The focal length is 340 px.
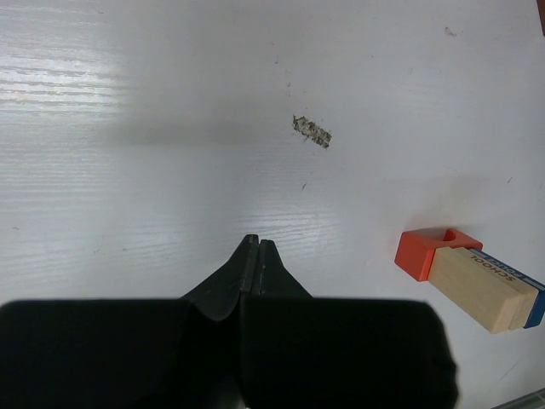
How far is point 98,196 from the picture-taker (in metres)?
0.18

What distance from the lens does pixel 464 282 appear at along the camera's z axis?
0.23 m

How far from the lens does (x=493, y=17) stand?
227 mm

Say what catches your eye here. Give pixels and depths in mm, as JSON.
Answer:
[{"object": "blue block", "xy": [536, 305], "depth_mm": 215}, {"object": "pale wood block", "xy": [479, 289], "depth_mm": 218}, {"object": "orange-red block", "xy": [423, 250], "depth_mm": 254}, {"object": "small grey scuff", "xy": [312, 131], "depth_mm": 213}]

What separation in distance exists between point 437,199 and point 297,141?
140 mm

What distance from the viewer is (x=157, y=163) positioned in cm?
18.8

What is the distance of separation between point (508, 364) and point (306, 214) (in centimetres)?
40.2

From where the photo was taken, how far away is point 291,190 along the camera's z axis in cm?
22.4

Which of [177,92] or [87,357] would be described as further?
[177,92]

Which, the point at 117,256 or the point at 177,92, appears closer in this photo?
the point at 177,92

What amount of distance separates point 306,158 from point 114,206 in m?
0.12

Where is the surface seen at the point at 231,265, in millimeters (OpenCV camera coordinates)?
(-13, 19, 109)

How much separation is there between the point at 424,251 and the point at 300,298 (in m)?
0.25

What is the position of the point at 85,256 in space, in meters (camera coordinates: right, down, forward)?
(-0.109, 0.028, 0.193)

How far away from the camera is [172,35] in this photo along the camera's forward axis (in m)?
0.17

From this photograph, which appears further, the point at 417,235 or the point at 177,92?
the point at 417,235

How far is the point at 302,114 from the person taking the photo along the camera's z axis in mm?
206

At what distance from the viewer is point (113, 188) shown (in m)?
0.18
